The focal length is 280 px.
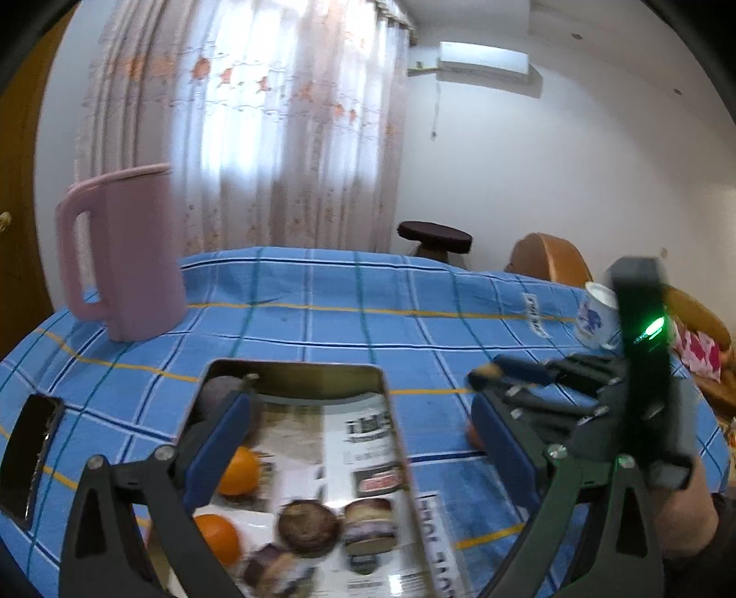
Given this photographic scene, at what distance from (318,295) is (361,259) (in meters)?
0.09

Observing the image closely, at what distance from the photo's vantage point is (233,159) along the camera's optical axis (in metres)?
0.98

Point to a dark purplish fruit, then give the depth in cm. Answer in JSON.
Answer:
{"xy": [215, 391], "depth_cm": 18.1}

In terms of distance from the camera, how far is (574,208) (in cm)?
183.0

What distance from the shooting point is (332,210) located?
1.70 metres

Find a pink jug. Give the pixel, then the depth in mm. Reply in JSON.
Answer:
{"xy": [134, 257], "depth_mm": 247}

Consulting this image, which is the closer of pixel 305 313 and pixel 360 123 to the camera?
pixel 305 313

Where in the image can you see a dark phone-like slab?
(32,451)

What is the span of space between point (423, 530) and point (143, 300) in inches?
14.38

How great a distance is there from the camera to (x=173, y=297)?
1.038 ft

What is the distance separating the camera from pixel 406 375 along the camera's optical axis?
0.29 m

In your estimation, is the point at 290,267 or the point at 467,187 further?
the point at 467,187

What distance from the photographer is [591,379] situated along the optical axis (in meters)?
0.14

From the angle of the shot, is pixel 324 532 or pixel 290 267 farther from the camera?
pixel 290 267

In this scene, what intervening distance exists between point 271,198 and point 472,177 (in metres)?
1.81

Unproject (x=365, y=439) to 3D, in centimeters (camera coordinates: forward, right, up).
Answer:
(21.0, 0.4, -10.0)

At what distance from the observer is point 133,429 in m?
0.17

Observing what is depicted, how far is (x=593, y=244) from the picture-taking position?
1862 millimetres

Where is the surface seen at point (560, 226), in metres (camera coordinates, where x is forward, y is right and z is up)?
(1.958, 1.797, 0.788)

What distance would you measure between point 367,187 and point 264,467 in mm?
2117
